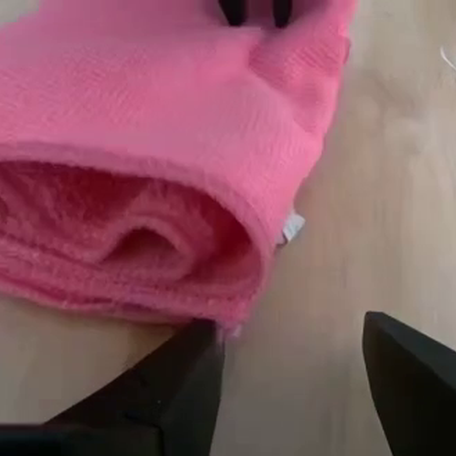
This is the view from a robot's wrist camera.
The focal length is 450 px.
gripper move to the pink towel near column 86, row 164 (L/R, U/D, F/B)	42mm to the left, 42mm up and 13mm back
